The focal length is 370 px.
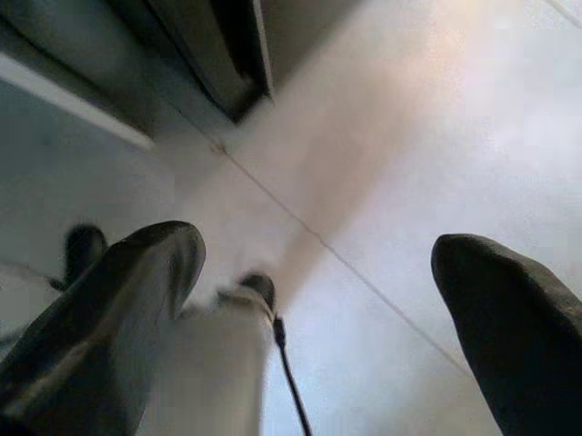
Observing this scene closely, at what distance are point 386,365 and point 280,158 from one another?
38.9 centimetres

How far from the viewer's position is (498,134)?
1.956ft

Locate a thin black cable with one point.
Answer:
[291, 381]

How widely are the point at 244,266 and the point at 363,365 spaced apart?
10.24 inches

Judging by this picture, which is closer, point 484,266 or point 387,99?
point 484,266

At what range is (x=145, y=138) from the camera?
63.0 centimetres

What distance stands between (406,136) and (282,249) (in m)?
0.277

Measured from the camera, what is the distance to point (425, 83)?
60.2 centimetres

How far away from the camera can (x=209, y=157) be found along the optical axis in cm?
63.0

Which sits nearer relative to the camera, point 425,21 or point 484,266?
point 484,266

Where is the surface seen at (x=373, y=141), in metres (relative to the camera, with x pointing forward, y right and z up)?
(0.604, 0.134, 0.119)

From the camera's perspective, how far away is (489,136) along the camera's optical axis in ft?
1.959

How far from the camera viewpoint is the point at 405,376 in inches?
24.05

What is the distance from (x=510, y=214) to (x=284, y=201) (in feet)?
1.213

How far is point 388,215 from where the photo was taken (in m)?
0.609

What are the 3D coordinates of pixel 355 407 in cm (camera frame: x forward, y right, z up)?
(61.7, 10.7, -32.6)

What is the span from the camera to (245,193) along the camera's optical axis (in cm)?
63.2
